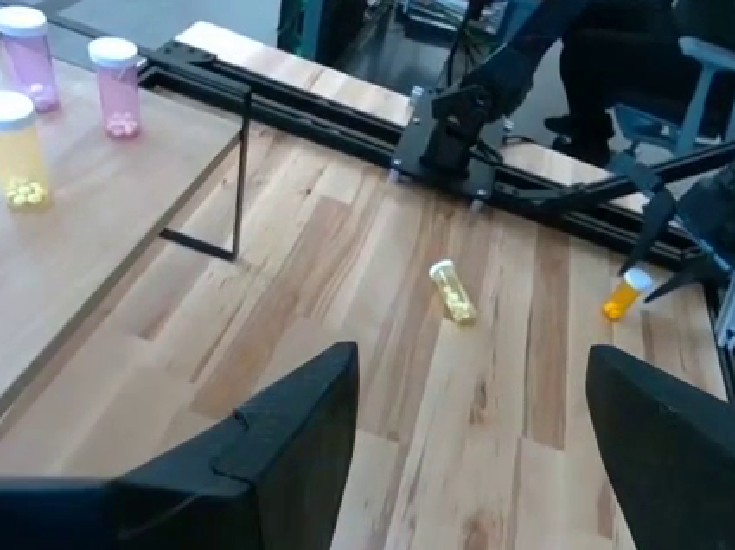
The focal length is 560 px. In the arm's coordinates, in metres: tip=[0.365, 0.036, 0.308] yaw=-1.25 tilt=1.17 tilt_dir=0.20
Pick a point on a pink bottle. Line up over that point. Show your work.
Pink bottle: at (111, 51)
Spot straight below the gripper: below the picture
Error right in the picture ≈ -0.191 m
Error up in the picture ≈ 0.279 m
Picture right, in the arm's axes = (cos(yaw), sin(yaw)) = (cos(-1.25), sin(-1.25)) = (0.315, -0.949)
Picture up, in the arm's axes = (-sin(yaw), cos(yaw)) = (0.949, 0.315)
Move = error right × picture right + error up × picture up = -0.191 × (0.315, -0.949) + 0.279 × (0.949, 0.315) = (0.205, 0.269) m
New position = tip + move = (0.365, 0.036) + (0.205, 0.269) = (0.570, 0.305) m
Distance to move = √(0.205² + 0.269²) = 0.338 m
Lined up to begin with (within 0.02 m)? 0.338 ≥ 0.02, so no
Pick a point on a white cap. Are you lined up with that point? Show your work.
White cap: at (19, 19)
Spot straight below the gripper: below the picture
Error right in the picture ≈ -0.246 m
Error up in the picture ≈ 0.286 m
Picture right, in the arm's axes = (cos(yaw), sin(yaw)) = (cos(-1.25), sin(-1.25)) = (0.315, -0.949)
Picture up, in the arm's axes = (-sin(yaw), cos(yaw)) = (0.949, 0.315)
Move = error right × picture right + error up × picture up = -0.246 × (0.315, -0.949) + 0.286 × (0.949, 0.315) = (0.194, 0.324) m
New position = tip + move = (0.365, 0.036) + (0.194, 0.324) = (0.559, 0.360) m
Distance to move = √(0.194² + 0.324²) = 0.378 m
Lined up (within 0.02 m)? 0.378 ≥ 0.02, so no
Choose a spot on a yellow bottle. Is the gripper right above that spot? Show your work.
Yellow bottle: at (0, 108)
Spot straight below the gripper: below the picture
Error right in the picture ≈ -0.211 m
Error up in the picture ≈ 0.196 m
Picture right, in the arm's axes = (cos(yaw), sin(yaw)) = (cos(-1.25), sin(-1.25)) = (0.315, -0.949)
Picture up, in the arm's axes = (-sin(yaw), cos(yaw)) = (0.949, 0.315)
Move = error right × picture right + error up × picture up = -0.211 × (0.315, -0.949) + 0.196 × (0.949, 0.315) = (0.120, 0.262) m
New position = tip + move = (0.365, 0.036) + (0.120, 0.262) = (0.485, 0.298) m
Distance to move = √(0.120² + 0.262²) = 0.288 m
Lined up (within 0.02 m)? 0.288 ≥ 0.02, so no
